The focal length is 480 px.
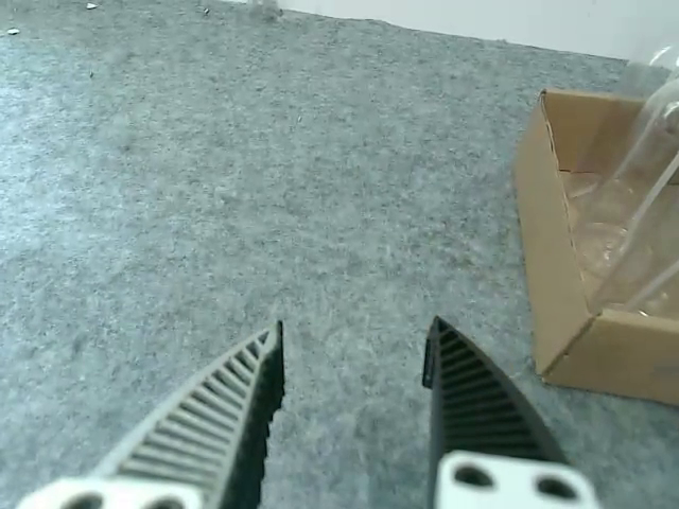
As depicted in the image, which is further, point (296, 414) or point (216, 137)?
point (216, 137)

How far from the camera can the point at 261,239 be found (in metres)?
0.247

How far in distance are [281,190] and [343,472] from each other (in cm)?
15.0

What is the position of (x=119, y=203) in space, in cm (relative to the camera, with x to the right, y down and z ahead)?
(-11.8, -3.0, 26.0)

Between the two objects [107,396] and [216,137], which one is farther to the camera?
[216,137]

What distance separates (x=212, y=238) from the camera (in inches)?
9.73

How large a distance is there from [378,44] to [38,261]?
289 millimetres

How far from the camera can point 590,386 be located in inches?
8.03

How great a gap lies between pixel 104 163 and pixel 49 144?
0.041 m

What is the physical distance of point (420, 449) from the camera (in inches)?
7.51

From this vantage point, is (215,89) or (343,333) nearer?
(343,333)

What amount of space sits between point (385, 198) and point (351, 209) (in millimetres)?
22

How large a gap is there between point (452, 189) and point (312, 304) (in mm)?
114

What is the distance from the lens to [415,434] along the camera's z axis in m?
0.194

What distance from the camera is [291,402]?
7.83 inches

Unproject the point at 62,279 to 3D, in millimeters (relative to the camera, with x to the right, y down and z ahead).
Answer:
(-132, 10, 231)

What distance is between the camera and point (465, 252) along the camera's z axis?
0.251 meters

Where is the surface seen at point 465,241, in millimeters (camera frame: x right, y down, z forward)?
(68, -9, 256)

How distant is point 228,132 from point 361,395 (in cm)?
18.1

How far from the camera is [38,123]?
301 mm

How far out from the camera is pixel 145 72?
33.5cm
